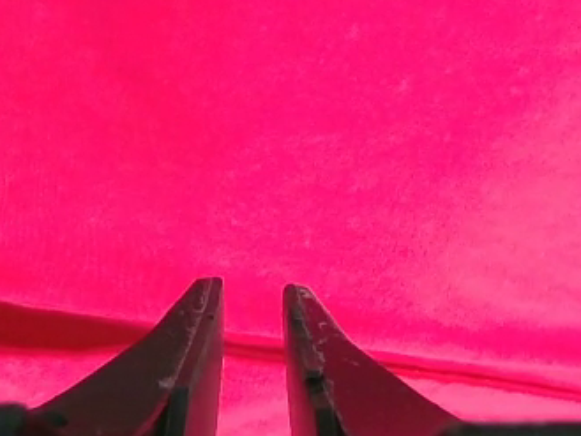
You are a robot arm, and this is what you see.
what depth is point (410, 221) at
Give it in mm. 212 mm from the camera.
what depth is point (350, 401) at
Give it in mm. 83 mm from the camera.
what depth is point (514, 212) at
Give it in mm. 224 mm from the camera.
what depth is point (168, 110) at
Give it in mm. 171 mm from the camera.
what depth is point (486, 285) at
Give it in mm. 234 mm from the camera.
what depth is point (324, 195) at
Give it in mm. 198 mm from the camera.
